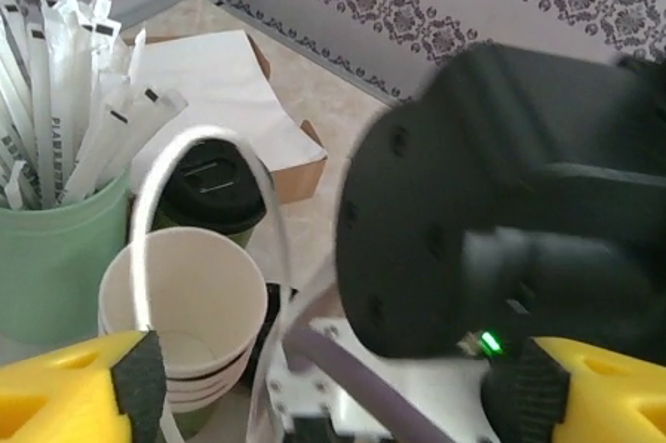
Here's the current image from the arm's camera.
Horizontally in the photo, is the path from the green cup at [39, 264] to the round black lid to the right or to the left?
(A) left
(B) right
B
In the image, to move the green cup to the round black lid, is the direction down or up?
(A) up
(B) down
A
